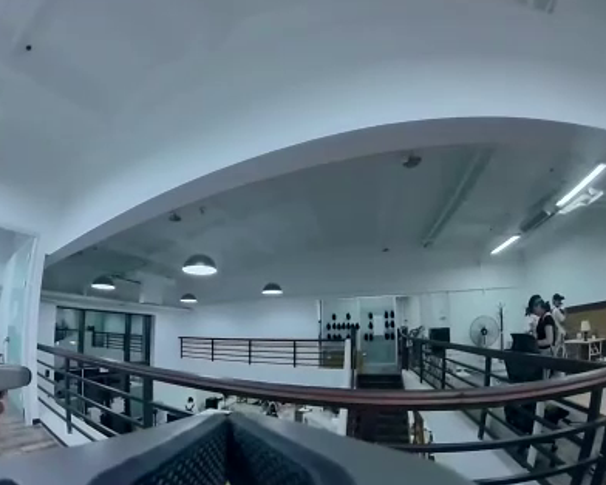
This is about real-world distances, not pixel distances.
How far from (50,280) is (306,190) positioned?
5244 millimetres

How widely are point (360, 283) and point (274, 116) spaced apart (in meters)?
5.018

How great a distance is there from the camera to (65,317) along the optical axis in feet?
10.859

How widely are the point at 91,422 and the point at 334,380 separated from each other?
5.220 m

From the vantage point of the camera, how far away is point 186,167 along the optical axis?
139.5cm

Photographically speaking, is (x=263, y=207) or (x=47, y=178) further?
(x=263, y=207)

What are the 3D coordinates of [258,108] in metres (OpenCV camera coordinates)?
(-0.230, -0.837, 1.401)

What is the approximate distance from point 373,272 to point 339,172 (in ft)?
10.151

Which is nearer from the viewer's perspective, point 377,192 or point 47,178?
point 47,178

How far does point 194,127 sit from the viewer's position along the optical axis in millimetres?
1538

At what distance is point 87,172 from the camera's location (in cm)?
199.3

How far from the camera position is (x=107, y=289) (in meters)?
3.713

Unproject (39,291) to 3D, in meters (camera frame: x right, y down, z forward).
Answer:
(-2.946, 0.384, 1.536)

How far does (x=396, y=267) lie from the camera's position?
5.760 m

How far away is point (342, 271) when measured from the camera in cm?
592.3

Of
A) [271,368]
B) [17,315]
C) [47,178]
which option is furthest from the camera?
[271,368]

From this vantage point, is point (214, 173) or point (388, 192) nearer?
point (214, 173)

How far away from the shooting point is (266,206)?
4.099 meters

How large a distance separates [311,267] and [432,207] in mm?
3016

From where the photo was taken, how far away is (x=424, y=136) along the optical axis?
118.9 centimetres

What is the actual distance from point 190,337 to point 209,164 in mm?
6322

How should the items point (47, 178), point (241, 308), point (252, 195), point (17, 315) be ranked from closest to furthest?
1. point (17, 315)
2. point (47, 178)
3. point (252, 195)
4. point (241, 308)

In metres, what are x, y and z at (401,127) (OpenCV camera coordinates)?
(0.483, -0.555, 1.138)
